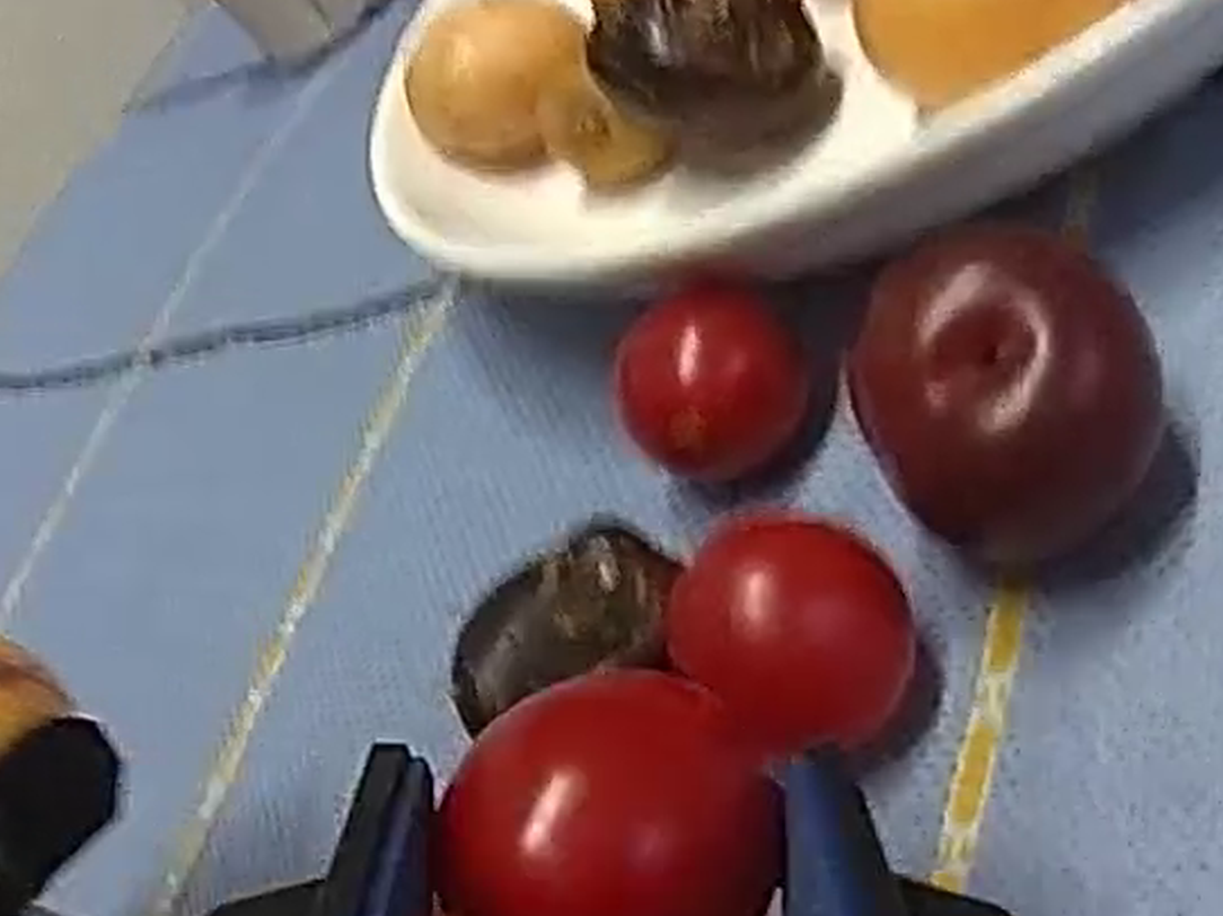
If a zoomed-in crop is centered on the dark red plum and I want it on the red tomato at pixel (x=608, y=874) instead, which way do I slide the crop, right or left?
left
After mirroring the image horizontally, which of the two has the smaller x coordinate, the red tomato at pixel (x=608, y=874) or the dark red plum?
the dark red plum
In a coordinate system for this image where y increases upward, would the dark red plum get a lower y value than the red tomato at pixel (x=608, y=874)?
no
